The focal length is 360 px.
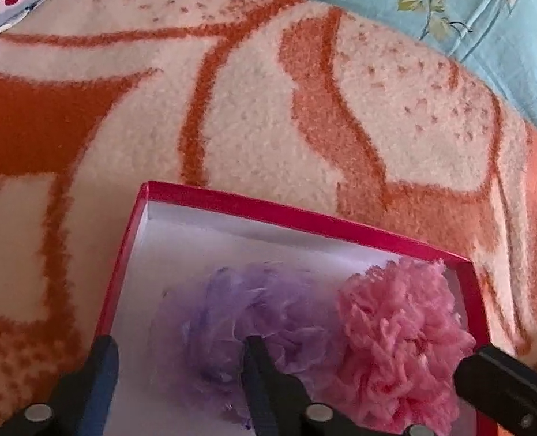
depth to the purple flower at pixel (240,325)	13.0cm
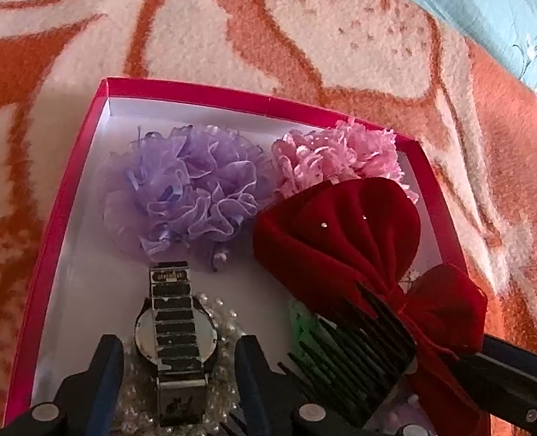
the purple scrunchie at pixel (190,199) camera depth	14.0cm
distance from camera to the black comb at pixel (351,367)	12.5cm
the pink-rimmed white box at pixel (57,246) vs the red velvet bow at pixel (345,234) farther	the red velvet bow
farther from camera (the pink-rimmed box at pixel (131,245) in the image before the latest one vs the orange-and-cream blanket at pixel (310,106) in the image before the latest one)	the orange-and-cream blanket
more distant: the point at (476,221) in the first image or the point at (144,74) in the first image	the point at (476,221) in the first image
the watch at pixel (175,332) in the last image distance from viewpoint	11.5cm
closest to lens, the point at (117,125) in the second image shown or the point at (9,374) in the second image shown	the point at (9,374) in the second image shown
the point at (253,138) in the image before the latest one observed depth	23.0cm
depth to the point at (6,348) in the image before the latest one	11.6cm
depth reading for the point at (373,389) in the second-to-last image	13.0cm
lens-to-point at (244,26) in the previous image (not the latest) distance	27.2cm
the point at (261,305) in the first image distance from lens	14.0cm
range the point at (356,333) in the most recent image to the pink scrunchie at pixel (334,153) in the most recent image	8.8cm
